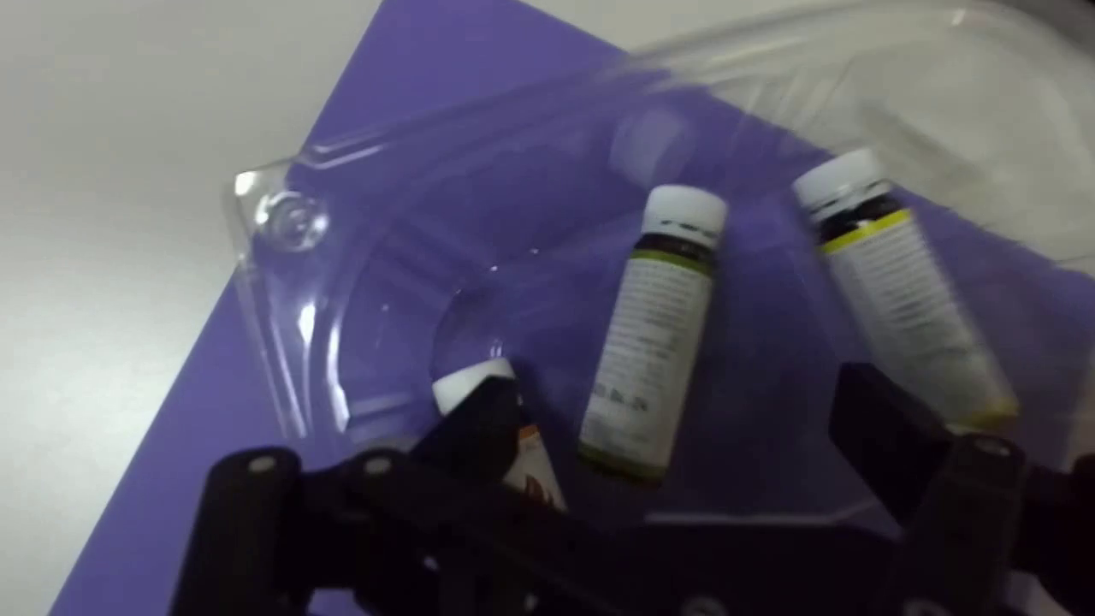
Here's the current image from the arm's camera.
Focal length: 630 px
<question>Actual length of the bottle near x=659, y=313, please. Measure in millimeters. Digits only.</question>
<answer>79</answer>
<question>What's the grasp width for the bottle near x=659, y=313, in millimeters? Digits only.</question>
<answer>24</answer>
